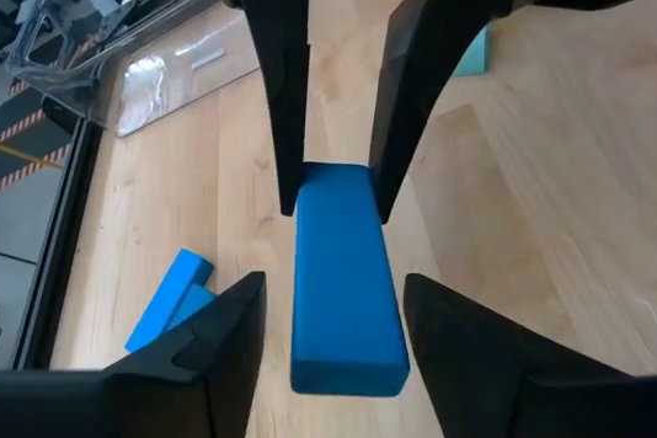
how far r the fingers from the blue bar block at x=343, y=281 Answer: 1.7 cm
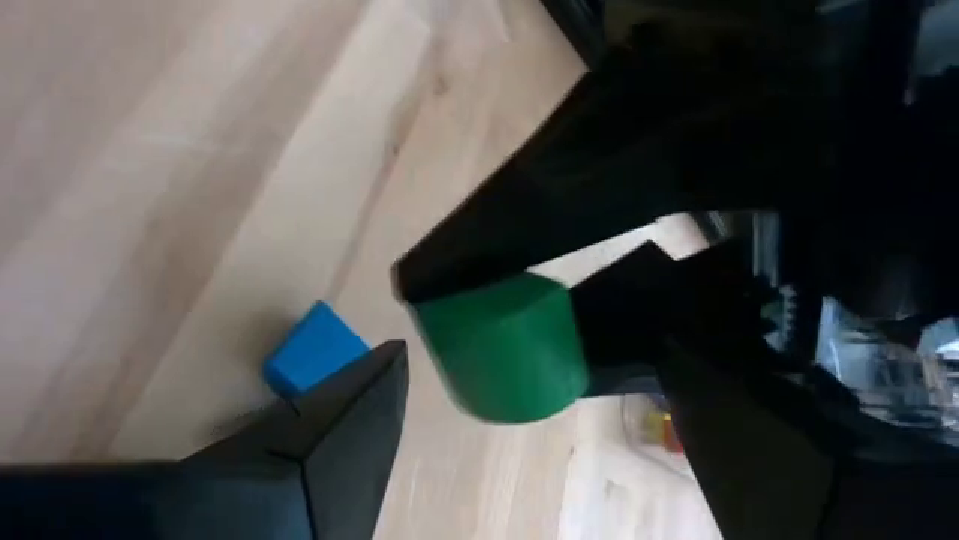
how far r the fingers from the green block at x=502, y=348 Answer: 1.6 cm
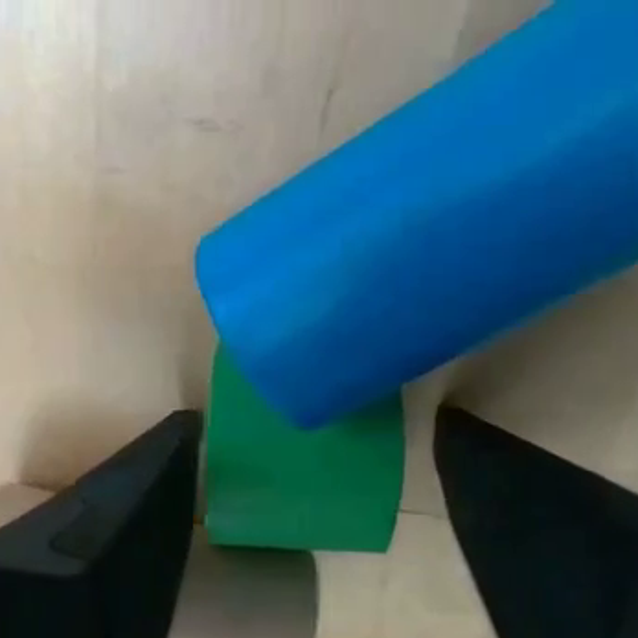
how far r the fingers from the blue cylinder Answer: 6.3 cm
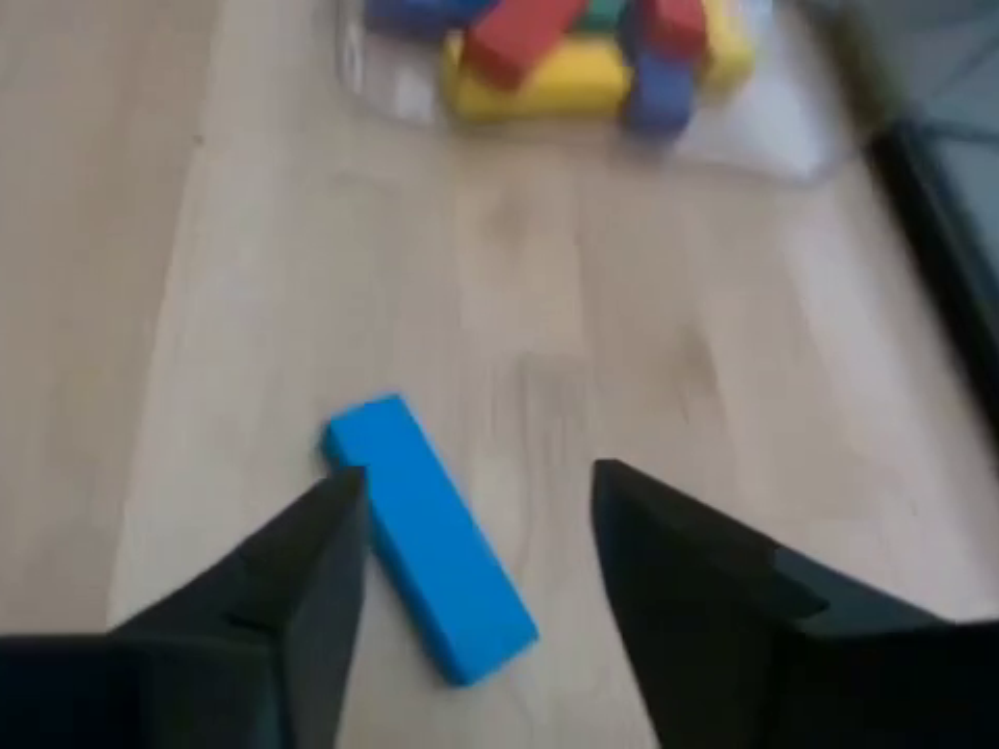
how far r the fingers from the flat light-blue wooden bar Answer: 7.0 cm
